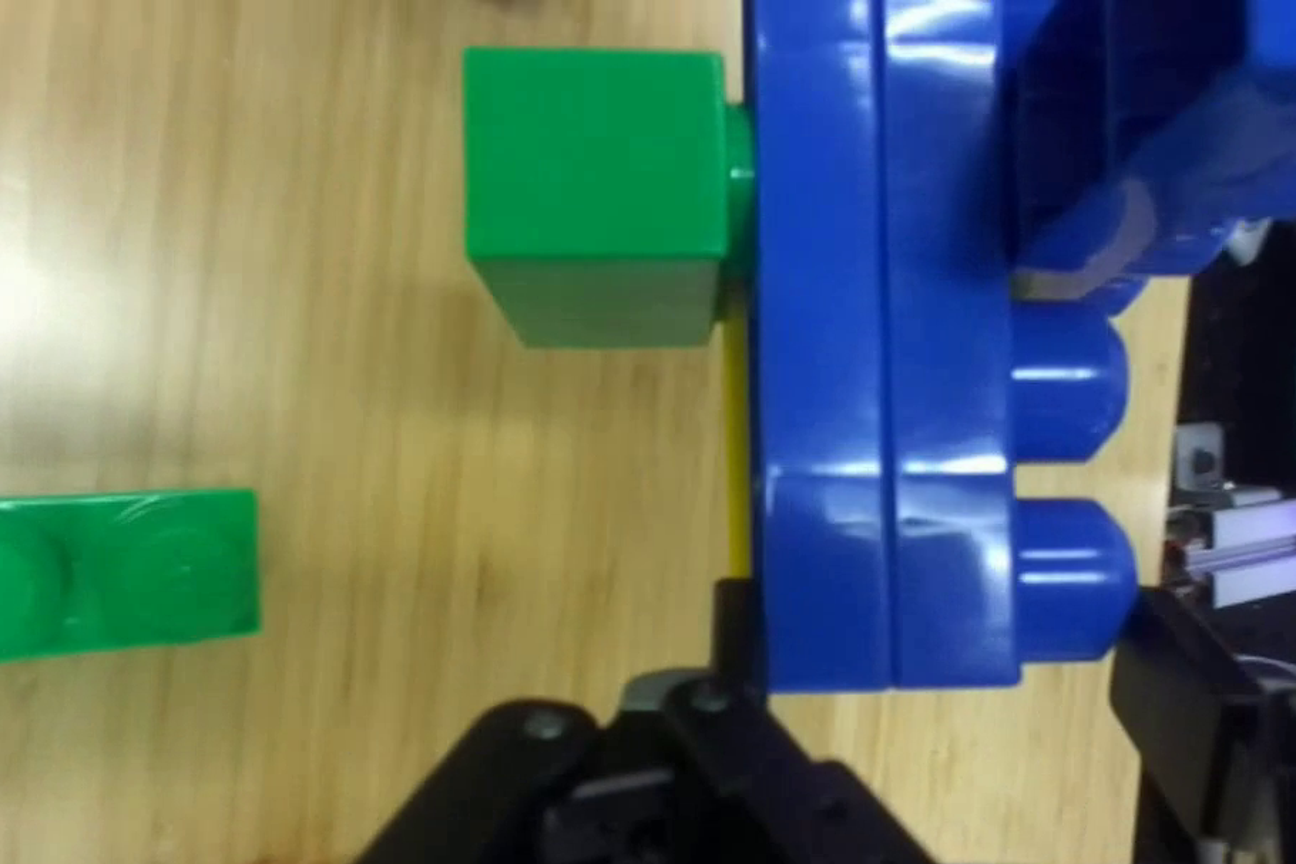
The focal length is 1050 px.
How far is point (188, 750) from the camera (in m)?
0.242
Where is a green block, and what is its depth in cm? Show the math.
Location: (16, 578)
Edge pixels: (62, 496), (70, 653)
Apparent size = √((70 - 62)² + (653 - 496)²) = 157 px
True size ≈ 2.9 cm
Depth = focal length × true size / apparent size = 1050 × 2.9 / 157 = 19.4 cm
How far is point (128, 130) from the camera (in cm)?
23.2
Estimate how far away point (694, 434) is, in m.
0.307
